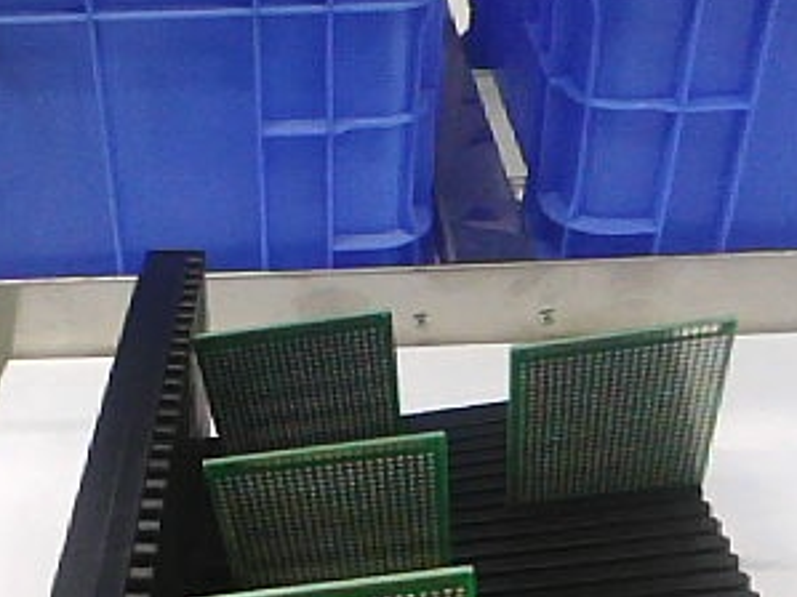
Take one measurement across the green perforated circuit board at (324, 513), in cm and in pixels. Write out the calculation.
True size ≈ 6.0 cm
Edge pixels: (218, 526), (448, 498)
Size in pixels = √((448 - 218)² + (526 - 498)²) = 232 px
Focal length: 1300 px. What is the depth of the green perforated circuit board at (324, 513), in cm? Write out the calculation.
Distance = focal length · true size / size in pixels = 1300 · 6.0 / 232 = 33.6 cm
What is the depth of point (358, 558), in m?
0.35
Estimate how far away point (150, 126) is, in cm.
54.3
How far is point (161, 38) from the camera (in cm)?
51.9
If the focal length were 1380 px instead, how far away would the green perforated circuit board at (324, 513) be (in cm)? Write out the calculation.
Distance = focal length · true size / size in pixels = 1380 · 6.0 / 232 = 35.7 cm
